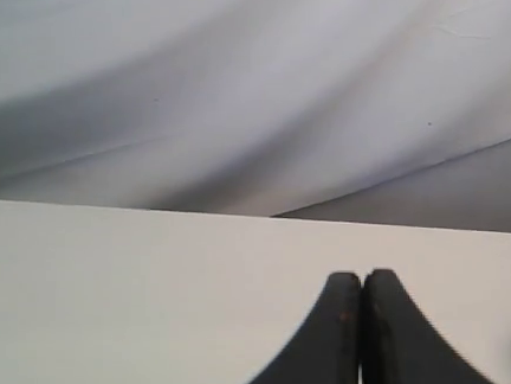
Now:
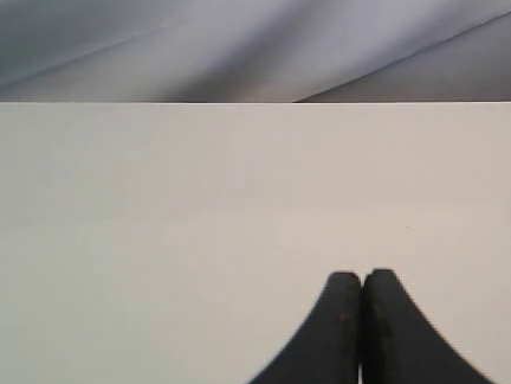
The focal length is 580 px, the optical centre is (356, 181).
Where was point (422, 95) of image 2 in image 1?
[408, 215]
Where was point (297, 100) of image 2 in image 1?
[286, 212]
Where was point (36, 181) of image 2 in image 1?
[23, 284]
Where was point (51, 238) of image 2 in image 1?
[32, 346]
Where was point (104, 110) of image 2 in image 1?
[99, 215]
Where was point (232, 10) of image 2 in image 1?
[233, 124]
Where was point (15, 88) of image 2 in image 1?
[11, 183]
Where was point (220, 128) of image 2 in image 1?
[211, 240]
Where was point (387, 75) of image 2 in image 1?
[375, 194]
